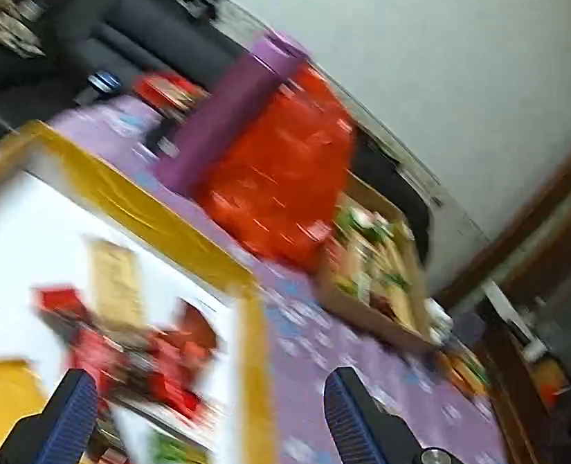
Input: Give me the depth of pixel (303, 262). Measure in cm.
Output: Somewhere near 55.6 cm.
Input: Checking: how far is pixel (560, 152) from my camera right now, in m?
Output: Around 1.882 m.
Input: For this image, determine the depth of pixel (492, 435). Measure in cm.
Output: Close to 65.8 cm.
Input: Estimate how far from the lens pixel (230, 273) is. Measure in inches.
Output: Around 14.4 in.
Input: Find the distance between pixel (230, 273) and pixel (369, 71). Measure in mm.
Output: That's roughly 1612 mm.
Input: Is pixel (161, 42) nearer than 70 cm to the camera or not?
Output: no
